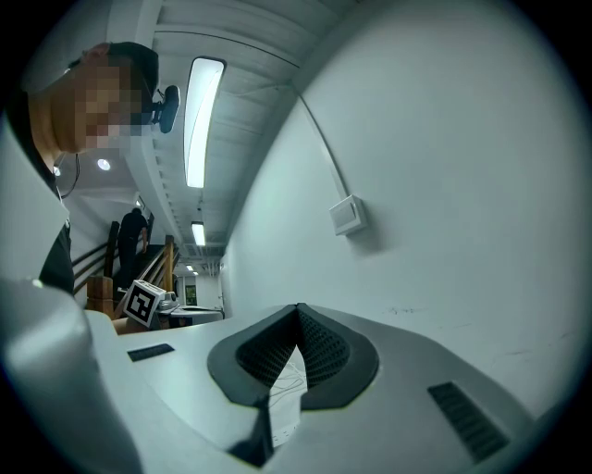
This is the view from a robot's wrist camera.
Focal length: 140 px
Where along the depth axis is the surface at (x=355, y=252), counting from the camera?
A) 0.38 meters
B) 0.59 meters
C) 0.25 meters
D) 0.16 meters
A) 0.38 meters
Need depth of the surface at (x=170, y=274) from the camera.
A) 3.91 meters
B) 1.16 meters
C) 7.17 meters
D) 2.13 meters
D) 2.13 meters
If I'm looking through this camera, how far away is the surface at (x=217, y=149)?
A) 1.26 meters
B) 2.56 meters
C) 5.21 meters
A) 1.26 meters
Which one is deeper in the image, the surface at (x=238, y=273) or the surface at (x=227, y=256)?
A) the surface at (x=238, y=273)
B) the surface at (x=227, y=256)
B) the surface at (x=227, y=256)
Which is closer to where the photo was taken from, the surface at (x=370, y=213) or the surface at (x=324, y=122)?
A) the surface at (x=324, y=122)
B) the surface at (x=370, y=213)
B) the surface at (x=370, y=213)
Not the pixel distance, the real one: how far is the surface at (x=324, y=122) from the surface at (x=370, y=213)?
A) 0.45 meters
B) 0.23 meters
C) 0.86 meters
A) 0.45 meters
